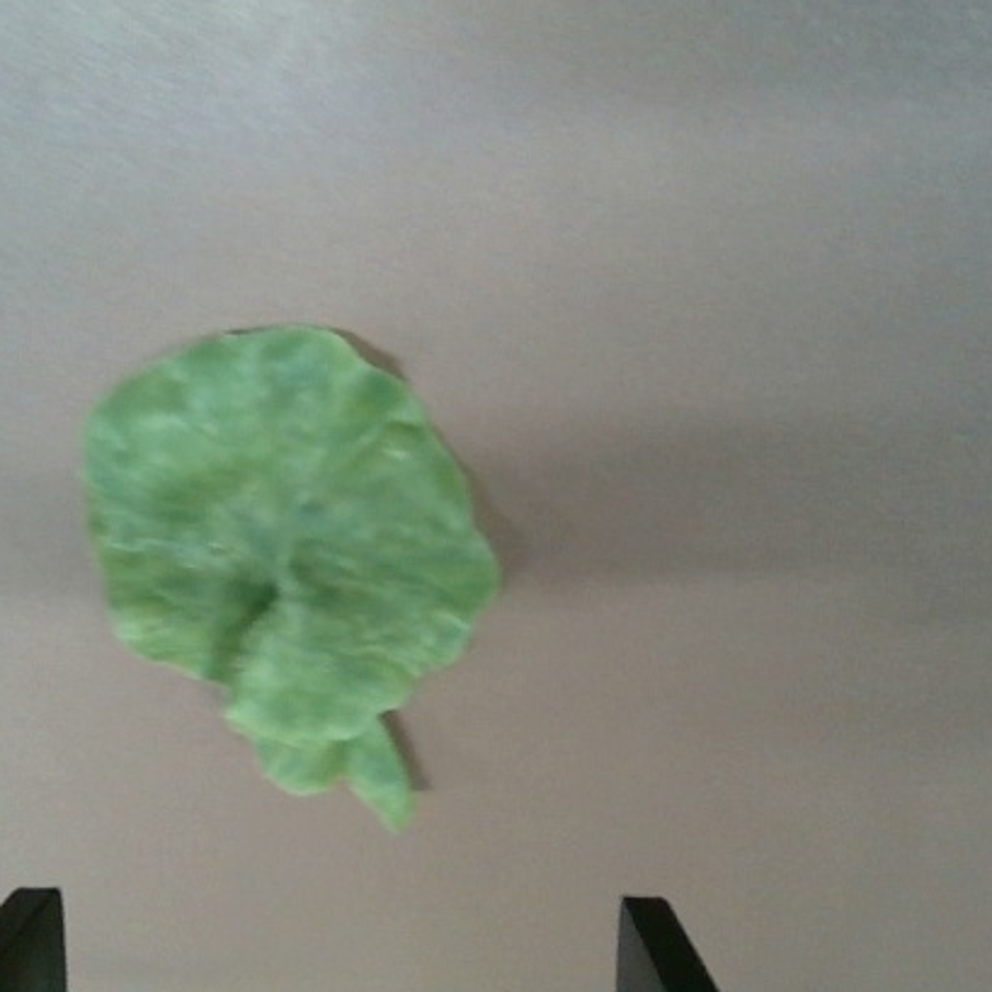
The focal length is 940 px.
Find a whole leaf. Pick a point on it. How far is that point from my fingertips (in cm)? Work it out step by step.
Where the fingertips would meet: pixel (343, 943), depth ≈ 16.4 cm
Whole leaf: pixel (287, 542), depth ≈ 24.4 cm
Ahead = object depth - fingertip depth = 24.4 - 16.4 = 8.0 cm
Right of the fingertips ≈ -2.0 cm
Down from the fingertips ≈ -7.4 cm
Distance = √(ahead² + right² + down²) = √(8.0² + (-2.0)² + (-7.4)²) = 11.1 cm
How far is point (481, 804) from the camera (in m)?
0.29
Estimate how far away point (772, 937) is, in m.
0.31
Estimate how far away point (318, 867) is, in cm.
31.3
